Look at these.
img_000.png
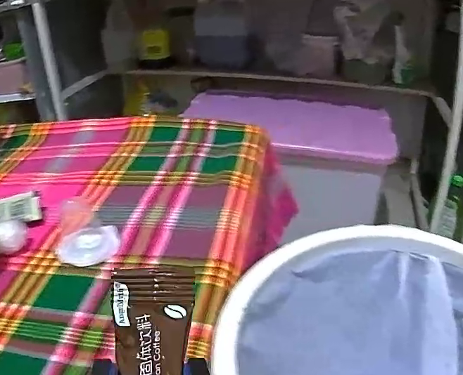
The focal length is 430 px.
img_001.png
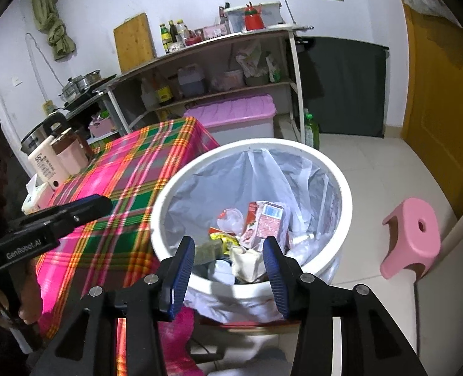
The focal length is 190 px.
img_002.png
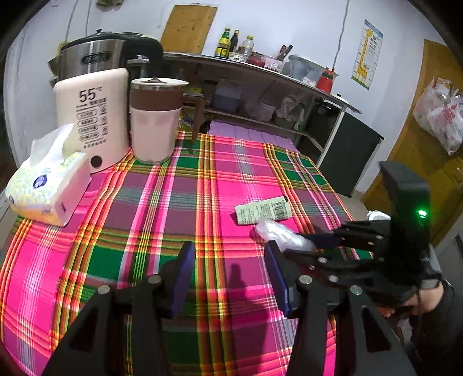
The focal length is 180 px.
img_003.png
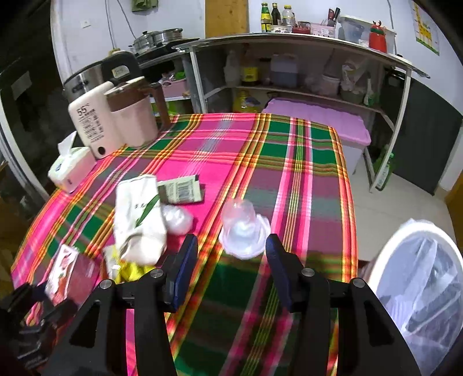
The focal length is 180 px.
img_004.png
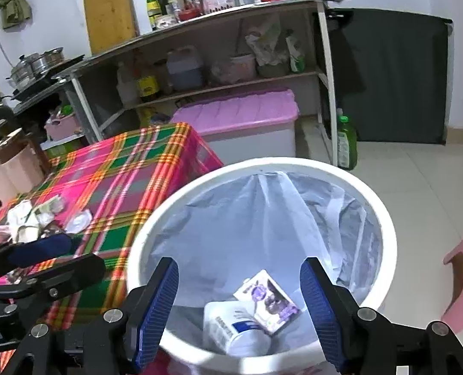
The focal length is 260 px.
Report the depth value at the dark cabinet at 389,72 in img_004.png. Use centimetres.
Somewhere near 96.4 centimeters.
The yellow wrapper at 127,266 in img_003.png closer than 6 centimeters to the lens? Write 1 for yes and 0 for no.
0
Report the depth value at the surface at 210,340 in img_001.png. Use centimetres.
Somewhere near 48.5 centimeters.
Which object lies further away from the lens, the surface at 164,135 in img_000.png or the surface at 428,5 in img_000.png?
The surface at 428,5 in img_000.png, by depth.
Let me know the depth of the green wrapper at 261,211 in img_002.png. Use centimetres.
About 22.5 centimeters.
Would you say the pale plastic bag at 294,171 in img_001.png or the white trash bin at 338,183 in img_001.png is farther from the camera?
Probably the pale plastic bag.
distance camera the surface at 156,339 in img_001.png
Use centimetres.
Its depth is about 4.4 centimeters.
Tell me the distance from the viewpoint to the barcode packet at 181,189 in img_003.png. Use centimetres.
I'd estimate 19.5 centimeters.
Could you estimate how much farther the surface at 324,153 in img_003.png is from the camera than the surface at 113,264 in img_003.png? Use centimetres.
10.8 centimeters behind.
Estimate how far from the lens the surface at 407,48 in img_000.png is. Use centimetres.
Its depth is about 107.9 centimeters.
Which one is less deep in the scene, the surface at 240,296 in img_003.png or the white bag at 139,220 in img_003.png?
The closer one is the surface at 240,296 in img_003.png.
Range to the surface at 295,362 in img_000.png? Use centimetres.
31.1 centimeters from the camera.
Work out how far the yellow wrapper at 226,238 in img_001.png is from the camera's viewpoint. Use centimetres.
Close to 29.7 centimeters.
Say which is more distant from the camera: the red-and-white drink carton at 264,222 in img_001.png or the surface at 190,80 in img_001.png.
That would be the surface at 190,80 in img_001.png.
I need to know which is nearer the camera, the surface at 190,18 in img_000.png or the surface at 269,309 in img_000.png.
It's the surface at 269,309 in img_000.png.
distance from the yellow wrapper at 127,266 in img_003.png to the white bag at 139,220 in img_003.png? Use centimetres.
Somewhere around 4.5 centimeters.
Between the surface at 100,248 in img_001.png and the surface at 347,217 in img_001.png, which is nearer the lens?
The surface at 347,217 in img_001.png is nearer the lens.
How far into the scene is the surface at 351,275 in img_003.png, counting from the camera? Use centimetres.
Depth: 11.8 centimeters.
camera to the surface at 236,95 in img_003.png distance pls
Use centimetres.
110.9 centimeters, roughly.
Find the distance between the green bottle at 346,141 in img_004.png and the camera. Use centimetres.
The green bottle at 346,141 in img_004.png sits about 97.8 centimeters away.
